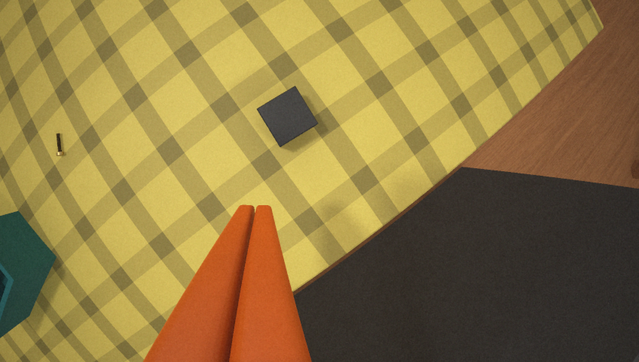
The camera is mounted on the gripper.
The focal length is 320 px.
Which is closer to where the photo was taken from, the bin near (20, 269) or the bolt near (59, 145)? bin
how much further is the surface at (509, 102) than the surface at (68, 247) from the cam
I need it in mm. Digits only. 38
How far apart are the cube near (287, 116) and the bin near (20, 269) in real space, point to point (mm)? Digits only. 252
In this picture, how far from the camera is the surface at (310, 84) (mm)? Digits only. 241
How far into the scene is the cube near (287, 116), counting from the camera (mm)? Digits only. 212
Between the surface at (123, 158) and the surface at (335, 350), what's closest to the camera? surface at (123, 158)
